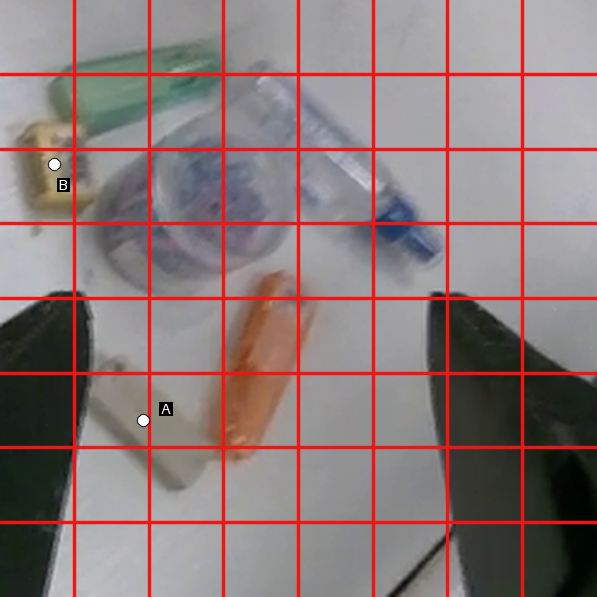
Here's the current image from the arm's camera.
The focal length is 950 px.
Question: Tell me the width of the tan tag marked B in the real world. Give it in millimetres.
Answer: 26

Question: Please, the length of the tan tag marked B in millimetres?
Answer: 37

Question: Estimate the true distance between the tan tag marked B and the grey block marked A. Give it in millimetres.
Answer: 102

